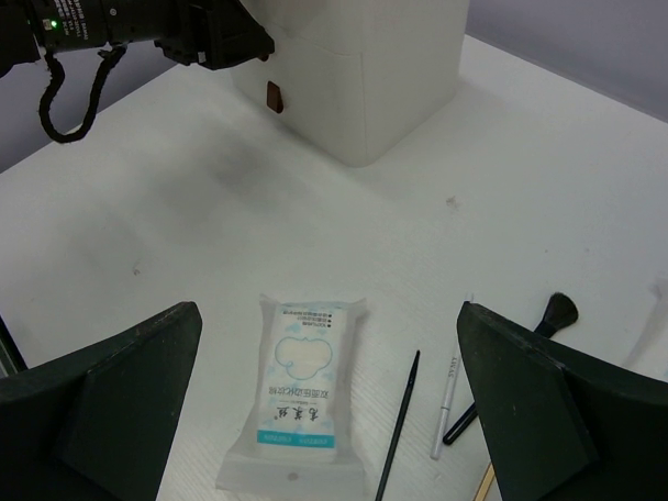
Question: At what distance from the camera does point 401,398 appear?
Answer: 14.7 inches

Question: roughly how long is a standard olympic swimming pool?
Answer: 50 metres

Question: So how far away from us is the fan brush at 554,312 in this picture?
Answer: 15.5 inches

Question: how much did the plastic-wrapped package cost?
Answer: i can't tell what it cost from the photo.

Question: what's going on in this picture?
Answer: a gripper is over a white table with a plastic-wrapped package, a makeup brush and some thin sticks on it, and there's a white box with another robot arm near the back.

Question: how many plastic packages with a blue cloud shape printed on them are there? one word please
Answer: one

